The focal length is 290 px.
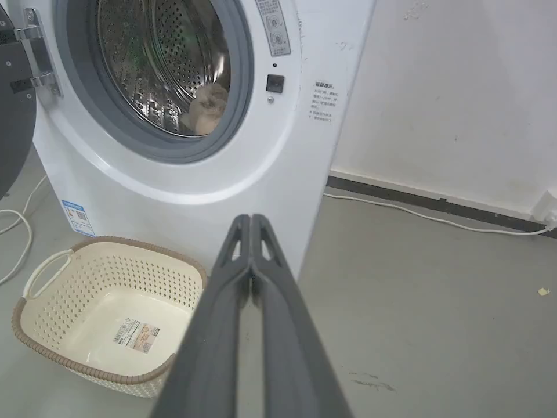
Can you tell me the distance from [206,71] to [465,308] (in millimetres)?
893

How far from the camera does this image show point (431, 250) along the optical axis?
0.872 m

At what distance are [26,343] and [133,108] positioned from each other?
448 millimetres

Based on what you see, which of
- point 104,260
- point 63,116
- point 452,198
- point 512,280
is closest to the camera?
point 63,116

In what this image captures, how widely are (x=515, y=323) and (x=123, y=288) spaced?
920mm

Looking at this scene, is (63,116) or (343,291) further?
(343,291)

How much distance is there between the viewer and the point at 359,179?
3.288 feet

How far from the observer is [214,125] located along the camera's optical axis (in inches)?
23.39

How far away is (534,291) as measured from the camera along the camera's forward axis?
797mm

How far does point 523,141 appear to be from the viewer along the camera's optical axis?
83.4cm

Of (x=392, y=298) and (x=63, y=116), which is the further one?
(x=392, y=298)

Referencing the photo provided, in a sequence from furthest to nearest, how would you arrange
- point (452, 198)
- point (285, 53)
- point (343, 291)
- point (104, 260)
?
point (452, 198) → point (343, 291) → point (104, 260) → point (285, 53)

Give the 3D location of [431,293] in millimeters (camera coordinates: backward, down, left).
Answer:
(-751, 211, -378)

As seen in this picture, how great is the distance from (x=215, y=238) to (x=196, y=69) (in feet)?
1.639

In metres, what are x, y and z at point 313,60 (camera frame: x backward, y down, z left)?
(-0.333, -0.173, -0.040)

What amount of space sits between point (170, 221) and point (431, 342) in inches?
24.36

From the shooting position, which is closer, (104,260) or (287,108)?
(287,108)

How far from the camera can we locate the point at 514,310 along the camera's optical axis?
743 mm

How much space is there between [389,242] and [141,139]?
0.722 meters

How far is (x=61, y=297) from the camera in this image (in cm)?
50.2

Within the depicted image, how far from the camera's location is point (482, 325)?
698mm

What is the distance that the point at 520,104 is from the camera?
0.781 metres

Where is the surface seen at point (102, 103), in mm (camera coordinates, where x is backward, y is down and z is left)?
(-475, -194, 319)
